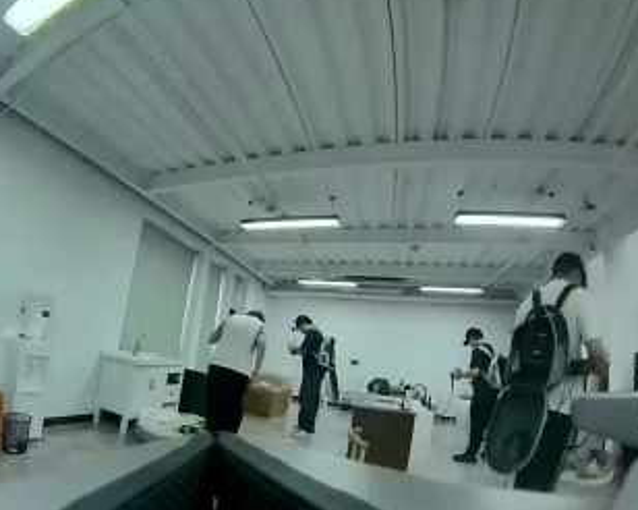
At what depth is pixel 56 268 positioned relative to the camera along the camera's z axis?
2.150m

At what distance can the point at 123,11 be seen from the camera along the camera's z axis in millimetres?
1200

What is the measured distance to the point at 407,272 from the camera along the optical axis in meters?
5.940

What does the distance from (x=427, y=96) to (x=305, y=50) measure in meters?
0.934

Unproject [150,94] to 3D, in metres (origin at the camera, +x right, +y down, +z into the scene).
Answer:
(-1.223, -1.301, 2.047)

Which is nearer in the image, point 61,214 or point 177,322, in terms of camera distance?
point 61,214

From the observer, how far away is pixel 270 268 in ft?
19.971

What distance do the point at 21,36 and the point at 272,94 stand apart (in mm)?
1872

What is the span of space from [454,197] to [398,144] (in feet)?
4.156

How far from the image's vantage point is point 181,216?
154.12 inches

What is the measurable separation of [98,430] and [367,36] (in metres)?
3.932

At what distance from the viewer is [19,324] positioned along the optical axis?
172.8 cm

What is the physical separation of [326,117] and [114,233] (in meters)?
2.477

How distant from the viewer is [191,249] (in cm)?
463.8

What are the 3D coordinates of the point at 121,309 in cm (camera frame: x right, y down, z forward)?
(-217.7, 61.2, 295.5)

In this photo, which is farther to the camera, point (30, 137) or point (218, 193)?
point (218, 193)

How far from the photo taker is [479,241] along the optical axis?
430.5cm

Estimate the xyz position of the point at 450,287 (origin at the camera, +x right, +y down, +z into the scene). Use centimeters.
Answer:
(248.6, 56.8, 600.8)

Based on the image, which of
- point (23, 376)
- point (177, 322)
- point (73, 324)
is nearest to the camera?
point (23, 376)

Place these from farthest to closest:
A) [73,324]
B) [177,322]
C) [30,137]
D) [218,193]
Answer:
1. [177,322]
2. [218,193]
3. [73,324]
4. [30,137]

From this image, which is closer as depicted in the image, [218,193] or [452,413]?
[218,193]

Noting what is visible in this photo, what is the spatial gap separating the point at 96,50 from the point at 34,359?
94.66 inches

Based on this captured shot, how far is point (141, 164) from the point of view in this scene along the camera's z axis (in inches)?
117.41
